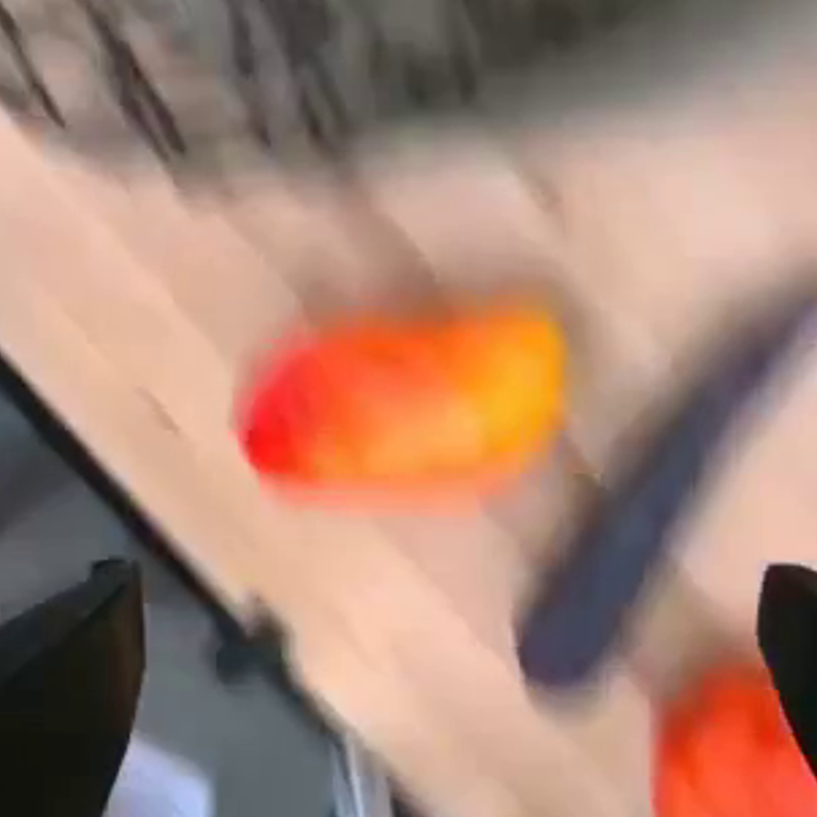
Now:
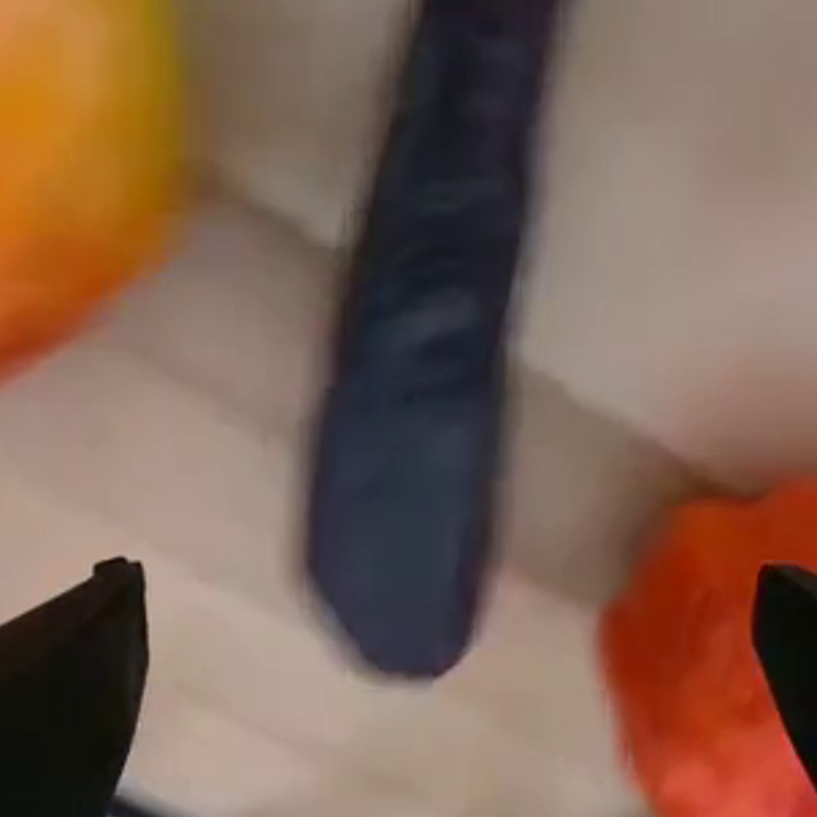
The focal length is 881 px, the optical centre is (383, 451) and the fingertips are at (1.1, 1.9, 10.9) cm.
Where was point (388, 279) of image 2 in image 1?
[634, 499]
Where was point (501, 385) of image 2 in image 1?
[657, 569]
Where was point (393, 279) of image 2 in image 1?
[630, 502]
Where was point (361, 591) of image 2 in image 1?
[547, 635]
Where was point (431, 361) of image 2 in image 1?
[631, 545]
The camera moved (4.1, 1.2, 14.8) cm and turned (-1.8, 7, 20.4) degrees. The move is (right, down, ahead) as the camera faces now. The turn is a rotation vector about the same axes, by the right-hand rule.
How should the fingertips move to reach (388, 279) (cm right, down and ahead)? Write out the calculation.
In image 1: (634, 499)
Lens distortion: small
Corrected for the turn = (634, 499) rotated by (1.8, -7, -20.4) degrees = (519, 402)
Shift in x = 519 - 388 = 131 px
Pixels from centre = 519 - 383 = 136 px
Depth = (focal length · move right - pixels from centre · move ahead) / shift = (881 · 4.1 - 136 · 14.8) / 131 = (3612.1 - 2012.8) / 131 = 1599.3 / 131 = 12.2 cm
Right of the camera = (x - centre x) · depth / focal length = (388 - 383) · 12.2 / 881 = 0.1 cm
Down from the camera = (y - centre y) · depth / focal length = (279 - 451) · 12.2 / 881 = -2.4 cm
Offset = (right, down, depth) - fingertips = (0.1, -2.4, 12.2) - (1.1, 1.9, 10.9) = (-1.0, -4.3, 1.3) cm
Between the fingers? no
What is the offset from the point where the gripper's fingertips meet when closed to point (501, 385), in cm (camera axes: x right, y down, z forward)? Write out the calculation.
In image 1: (657, 569)
Lens distortion: small
Corrected for the turn = (657, 569) rotated by (1.8, -7, -20.4) degrees = (562, 457)
Shift in y = 457 - 385 = 72 px
Pixels from centre = 457 - 451 = 6 px
Depth = (focal length · move down - pixels from centre · move ahead) / shift = (881 · 1.2 - 6 · 14.8) / 72 = (1057.2 - 88.8) / 72 = 968.4 / 72 = 13.4 cm
Right of the camera = (x - centre x) · depth / focal length = (501 - 383) · 13.4 / 881 = 1.8 cm
Down from the camera = (y - centre y) · depth / focal length = (385 - 451) · 13.4 / 881 = -1.0 cm
Offset = (right, down, depth) - fingertips = (1.8, -1.0, 13.4) - (1.1, 1.9, 10.9) = (0.7, -2.9, 2.5) cm
Between the fingers? no
